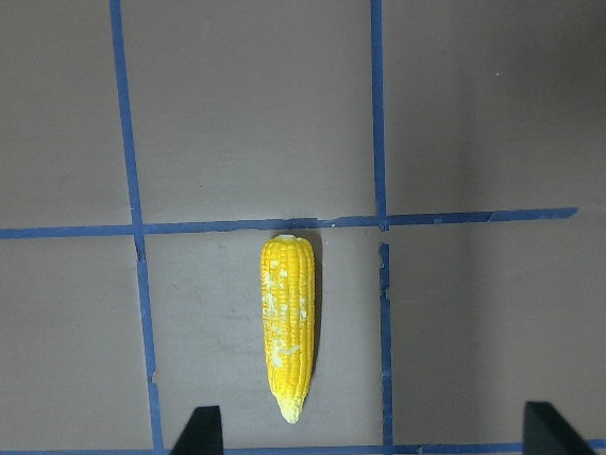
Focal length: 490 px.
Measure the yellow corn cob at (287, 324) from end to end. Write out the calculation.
True size: about 18.1 cm
Edges: (287, 235), (287, 420)
Size in the image = 420 - 235 = 185 px
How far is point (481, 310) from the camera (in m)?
0.485
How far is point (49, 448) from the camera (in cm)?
52.1
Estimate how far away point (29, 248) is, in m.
0.489
